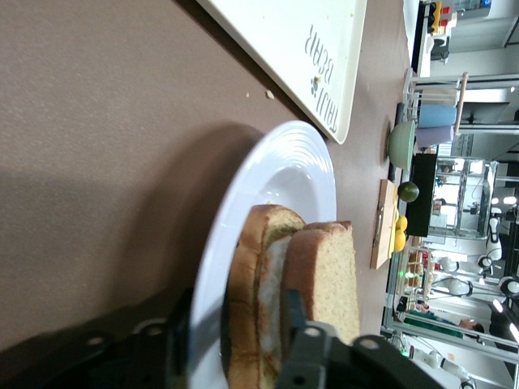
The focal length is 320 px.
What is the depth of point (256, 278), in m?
0.19
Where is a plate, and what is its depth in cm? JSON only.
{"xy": [287, 170], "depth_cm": 21.8}
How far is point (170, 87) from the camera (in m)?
0.15
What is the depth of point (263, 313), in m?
0.18
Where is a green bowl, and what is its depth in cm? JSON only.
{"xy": [401, 143], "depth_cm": 80.3}
